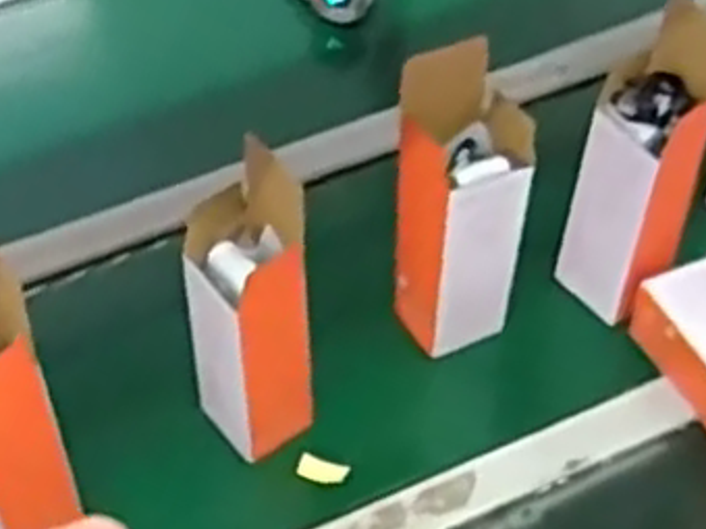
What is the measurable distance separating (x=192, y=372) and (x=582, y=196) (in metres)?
0.31

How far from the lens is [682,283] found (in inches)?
36.78

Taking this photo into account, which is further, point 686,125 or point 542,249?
point 542,249

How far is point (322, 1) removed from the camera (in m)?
1.20

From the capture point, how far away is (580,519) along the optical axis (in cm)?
87.1

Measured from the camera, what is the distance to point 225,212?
2.659ft

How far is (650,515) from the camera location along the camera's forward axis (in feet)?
2.87

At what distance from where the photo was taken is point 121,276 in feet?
3.31

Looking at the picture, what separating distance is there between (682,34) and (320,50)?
46.9cm

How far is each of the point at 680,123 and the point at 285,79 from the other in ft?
1.65

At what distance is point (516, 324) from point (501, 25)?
0.48 m

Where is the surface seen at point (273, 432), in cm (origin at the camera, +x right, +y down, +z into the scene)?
(-5.7, 12.0, 90.7)

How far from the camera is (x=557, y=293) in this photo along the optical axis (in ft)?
3.34

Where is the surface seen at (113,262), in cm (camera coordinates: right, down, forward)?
(-19.3, -0.2, 102.1)

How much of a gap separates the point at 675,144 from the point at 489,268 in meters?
0.15

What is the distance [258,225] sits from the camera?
0.81m

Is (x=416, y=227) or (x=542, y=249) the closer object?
(x=416, y=227)

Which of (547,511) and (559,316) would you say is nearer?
(547,511)

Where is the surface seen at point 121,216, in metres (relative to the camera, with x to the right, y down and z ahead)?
(-0.190, -0.039, 1.043)

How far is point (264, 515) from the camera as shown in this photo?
88.7cm

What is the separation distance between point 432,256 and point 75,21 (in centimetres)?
50.2
